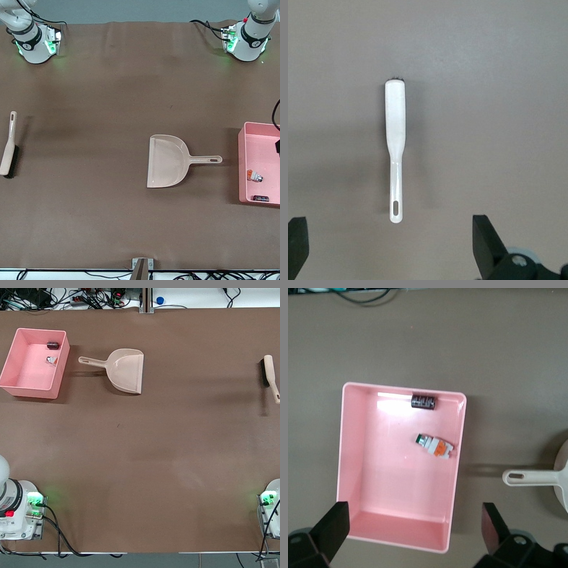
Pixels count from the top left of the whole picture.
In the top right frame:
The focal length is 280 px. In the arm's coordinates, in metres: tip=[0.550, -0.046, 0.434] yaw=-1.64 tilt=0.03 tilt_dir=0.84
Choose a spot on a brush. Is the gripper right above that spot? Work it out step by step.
Brush: pixel (394, 147)
Going straight down, the gripper lands at: (405, 128)
Gap right in the image ≈ -0.021 m
Gap up in the image ≈ -0.036 m
Image right, in the arm's axes = (cos(yaw), sin(yaw)) = (cos(-1.64), sin(-1.64)) = (-0.069, -0.998)
Image up, in the arm's axes = (-sin(yaw), cos(yaw)) = (0.998, -0.069)
Move = gap right × image right + gap up × image up = -0.021 × (-0.069, -0.998) + (-0.036) × (0.998, -0.069) = (-0.034, 0.023) m
Target = tip + move = (0.550, -0.046) + (-0.034, 0.023) = (0.516, -0.023) m
Length of the move = √((-0.034)² + 0.023²) = 0.041 m
Lined up (within 0.02 m)? 0.041 ≥ 0.02, so no
